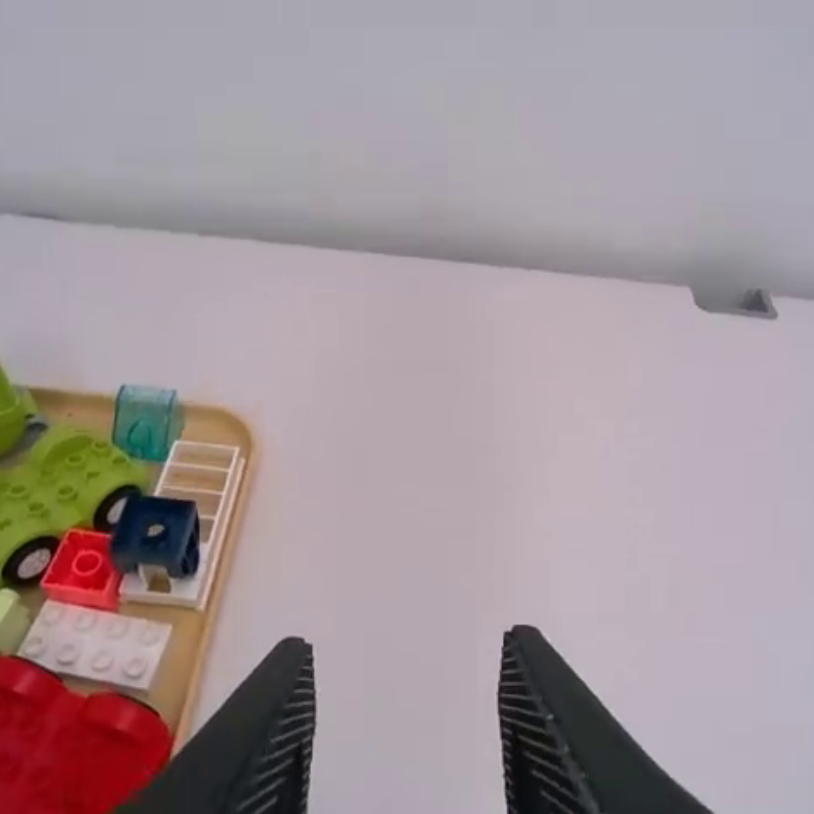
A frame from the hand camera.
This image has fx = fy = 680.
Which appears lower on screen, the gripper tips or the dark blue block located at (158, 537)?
the gripper tips
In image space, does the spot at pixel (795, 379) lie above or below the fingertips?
above
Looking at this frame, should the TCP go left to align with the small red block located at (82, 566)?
yes
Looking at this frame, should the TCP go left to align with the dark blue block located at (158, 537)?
yes
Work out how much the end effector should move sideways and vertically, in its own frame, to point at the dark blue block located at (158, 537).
left: 11.3 cm, then down: 10.9 cm
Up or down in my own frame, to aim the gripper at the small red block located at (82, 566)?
down
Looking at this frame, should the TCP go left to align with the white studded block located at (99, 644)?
yes
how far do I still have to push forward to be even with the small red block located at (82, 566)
around 18.9 cm
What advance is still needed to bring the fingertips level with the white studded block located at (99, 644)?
around 16.4 cm
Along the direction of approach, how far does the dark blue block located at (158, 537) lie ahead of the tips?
around 18.3 cm
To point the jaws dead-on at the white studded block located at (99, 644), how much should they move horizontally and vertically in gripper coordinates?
left: 14.2 cm, then down: 15.6 cm
